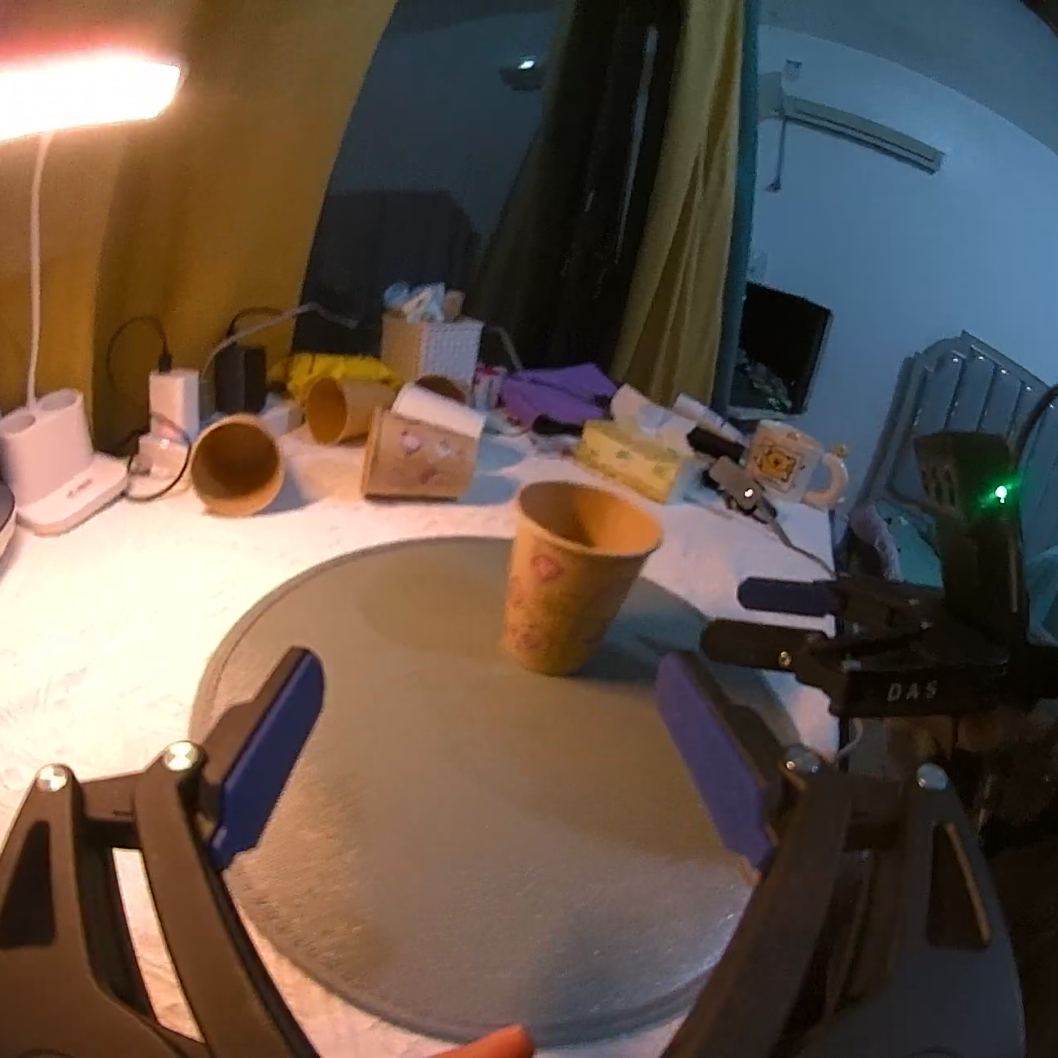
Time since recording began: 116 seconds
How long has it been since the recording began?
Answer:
116 seconds
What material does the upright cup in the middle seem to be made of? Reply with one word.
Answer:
Paper
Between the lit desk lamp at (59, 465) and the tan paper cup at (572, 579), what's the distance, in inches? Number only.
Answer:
15.2
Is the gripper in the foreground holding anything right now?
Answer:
No, its jaws are empty
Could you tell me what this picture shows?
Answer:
An open gripper with blue-padded jaws faces a white-covered table with assorted items on it, in a dim room with yellow curtains and a glowing lamp.
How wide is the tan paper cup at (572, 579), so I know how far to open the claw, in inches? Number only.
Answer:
2.3
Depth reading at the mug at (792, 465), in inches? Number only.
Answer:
21.3
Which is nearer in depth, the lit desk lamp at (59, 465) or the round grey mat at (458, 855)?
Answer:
round grey mat
